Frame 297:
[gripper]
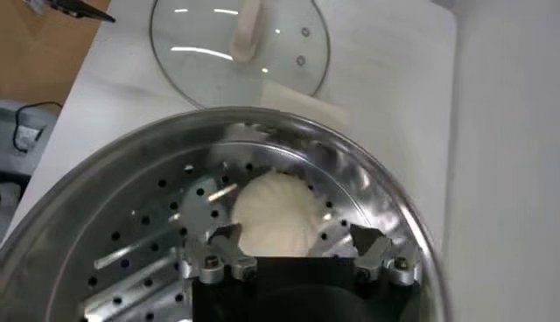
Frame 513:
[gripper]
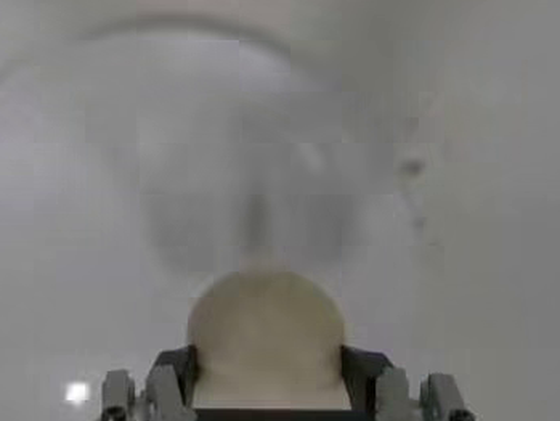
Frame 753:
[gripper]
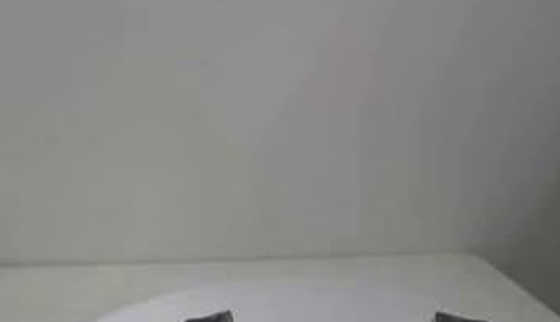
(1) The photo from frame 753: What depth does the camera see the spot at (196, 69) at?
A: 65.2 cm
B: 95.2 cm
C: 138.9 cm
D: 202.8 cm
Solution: A
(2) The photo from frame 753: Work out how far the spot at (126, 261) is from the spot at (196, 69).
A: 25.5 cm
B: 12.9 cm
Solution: A
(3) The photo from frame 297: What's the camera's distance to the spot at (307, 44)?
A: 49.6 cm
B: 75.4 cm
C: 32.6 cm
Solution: A
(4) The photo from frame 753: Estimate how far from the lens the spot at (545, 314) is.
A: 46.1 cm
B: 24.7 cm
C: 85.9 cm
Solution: A
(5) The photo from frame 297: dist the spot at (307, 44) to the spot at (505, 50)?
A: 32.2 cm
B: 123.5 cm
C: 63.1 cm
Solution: A
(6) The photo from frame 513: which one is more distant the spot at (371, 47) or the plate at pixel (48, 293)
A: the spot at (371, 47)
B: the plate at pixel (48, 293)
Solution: A
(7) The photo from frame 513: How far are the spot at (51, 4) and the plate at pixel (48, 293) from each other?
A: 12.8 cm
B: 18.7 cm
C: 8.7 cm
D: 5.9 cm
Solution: B
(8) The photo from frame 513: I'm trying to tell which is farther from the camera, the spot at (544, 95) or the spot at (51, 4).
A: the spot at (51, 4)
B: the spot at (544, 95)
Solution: B
